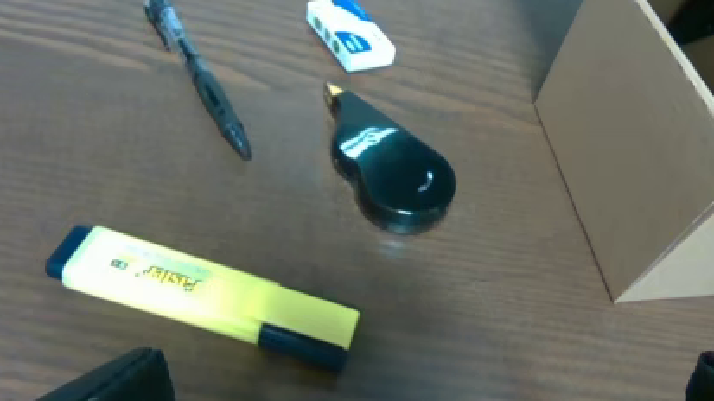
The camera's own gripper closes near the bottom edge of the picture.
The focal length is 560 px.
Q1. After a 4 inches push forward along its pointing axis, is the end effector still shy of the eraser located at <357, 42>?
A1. yep

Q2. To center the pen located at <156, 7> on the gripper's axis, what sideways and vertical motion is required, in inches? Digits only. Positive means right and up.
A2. [-5.9, 0.9]

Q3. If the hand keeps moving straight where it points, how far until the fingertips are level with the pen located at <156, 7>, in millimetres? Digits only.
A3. 249

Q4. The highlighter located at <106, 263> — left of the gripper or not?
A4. yep

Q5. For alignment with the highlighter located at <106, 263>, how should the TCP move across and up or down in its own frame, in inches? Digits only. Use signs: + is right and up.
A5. [-4.6, -1.8]

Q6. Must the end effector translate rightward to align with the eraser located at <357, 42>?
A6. nope

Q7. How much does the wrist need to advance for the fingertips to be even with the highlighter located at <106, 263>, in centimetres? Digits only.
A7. 10.1

